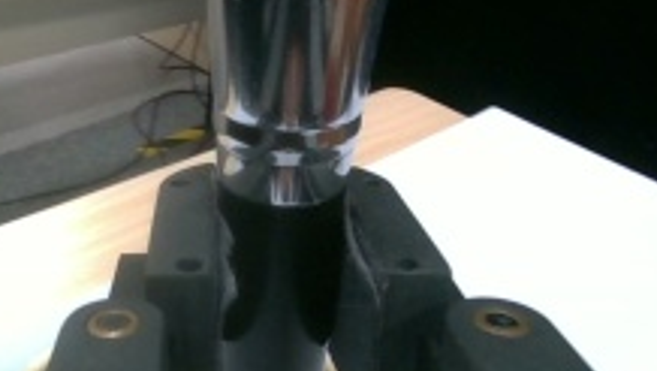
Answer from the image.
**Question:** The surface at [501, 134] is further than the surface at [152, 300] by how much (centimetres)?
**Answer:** About 52.5 centimetres

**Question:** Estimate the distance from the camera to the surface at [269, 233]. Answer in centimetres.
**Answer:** About 8.3 centimetres

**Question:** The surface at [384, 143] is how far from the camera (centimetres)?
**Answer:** About 58.2 centimetres

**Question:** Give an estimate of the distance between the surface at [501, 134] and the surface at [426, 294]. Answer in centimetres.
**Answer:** About 54.0 centimetres

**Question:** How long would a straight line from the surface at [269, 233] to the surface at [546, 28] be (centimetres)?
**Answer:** About 108.8 centimetres

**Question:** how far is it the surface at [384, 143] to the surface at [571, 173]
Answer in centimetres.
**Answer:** About 14.7 centimetres

